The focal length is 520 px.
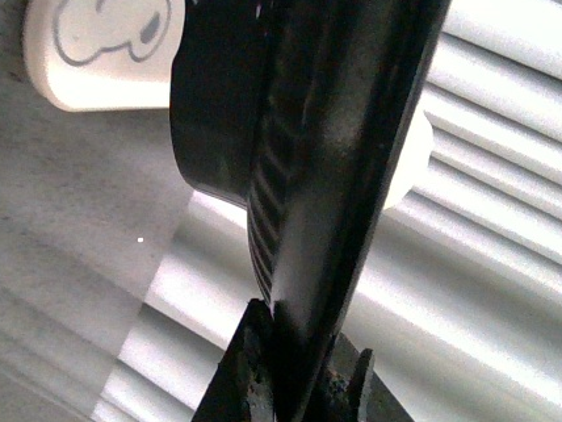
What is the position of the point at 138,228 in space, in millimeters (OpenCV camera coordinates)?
(-113, 14, 405)

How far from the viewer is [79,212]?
0.29 meters

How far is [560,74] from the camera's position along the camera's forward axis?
1.300 feet

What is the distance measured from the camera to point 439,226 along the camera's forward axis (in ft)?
1.45

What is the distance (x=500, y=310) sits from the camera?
47.0 cm

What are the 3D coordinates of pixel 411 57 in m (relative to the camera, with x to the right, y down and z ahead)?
(0.013, -0.016, 0.054)

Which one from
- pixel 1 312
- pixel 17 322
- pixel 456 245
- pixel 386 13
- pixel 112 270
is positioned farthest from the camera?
pixel 456 245

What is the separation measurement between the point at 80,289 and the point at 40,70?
0.21 meters

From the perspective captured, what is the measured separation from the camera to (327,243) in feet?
0.22

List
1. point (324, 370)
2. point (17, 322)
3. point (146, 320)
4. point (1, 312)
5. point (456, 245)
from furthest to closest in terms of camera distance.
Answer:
point (146, 320) → point (456, 245) → point (17, 322) → point (1, 312) → point (324, 370)

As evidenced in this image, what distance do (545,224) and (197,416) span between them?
41.5cm

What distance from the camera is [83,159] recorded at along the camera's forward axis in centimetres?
26.5

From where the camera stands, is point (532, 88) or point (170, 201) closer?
point (532, 88)

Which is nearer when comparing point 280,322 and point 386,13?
point 386,13

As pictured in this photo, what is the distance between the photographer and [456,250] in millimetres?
453

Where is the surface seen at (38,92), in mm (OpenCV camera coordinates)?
(-97, -47, 200)

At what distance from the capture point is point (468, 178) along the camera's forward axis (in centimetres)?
43.0

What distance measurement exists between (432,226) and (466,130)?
0.08 m

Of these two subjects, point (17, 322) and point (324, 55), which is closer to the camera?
point (324, 55)

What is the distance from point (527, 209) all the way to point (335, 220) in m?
0.41

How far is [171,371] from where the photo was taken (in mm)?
533

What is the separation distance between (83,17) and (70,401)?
0.36m

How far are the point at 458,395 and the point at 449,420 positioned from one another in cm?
2.8
